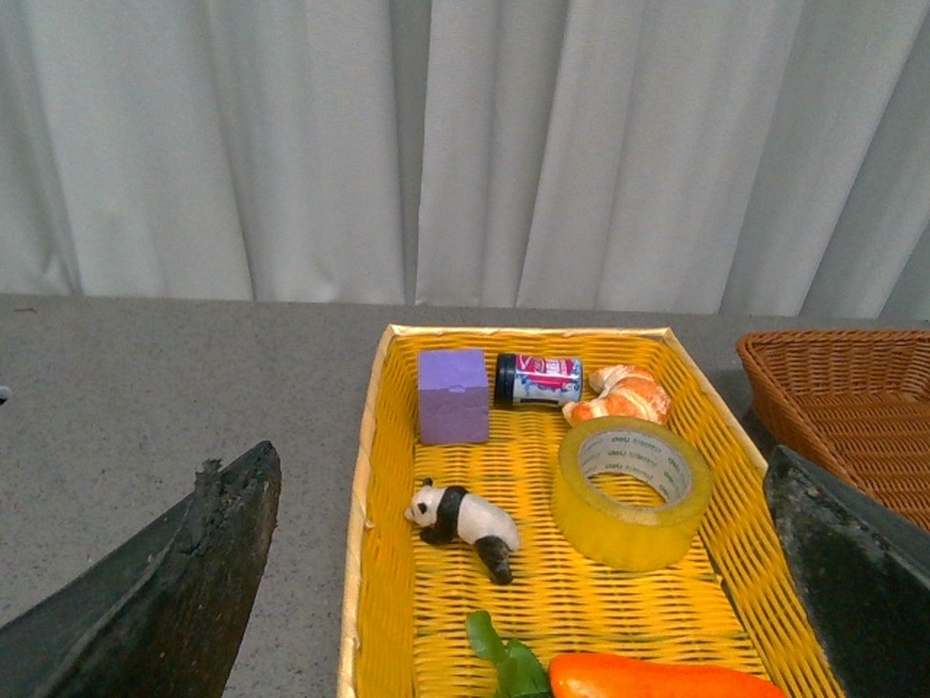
Operator: How far forward must the end effector still travel before its fingertips draw level with the tape located at (634, 538)? A rough figure will do. Don't use digits.
Robot: one hundred ninety-three millimetres
Operator: how far r the fingers from the basket located at (724, 607)
A rough figure will do. Don't use digits.
Robot: three hundred fifty-six millimetres
Operator: If I want the fingers aimed exactly at the tape located at (634, 538), how do I shift them without going forward? A rough figure will do. Don't use digits.
Robot: right by one hundred three millimetres, down by two hundred twenty-eight millimetres
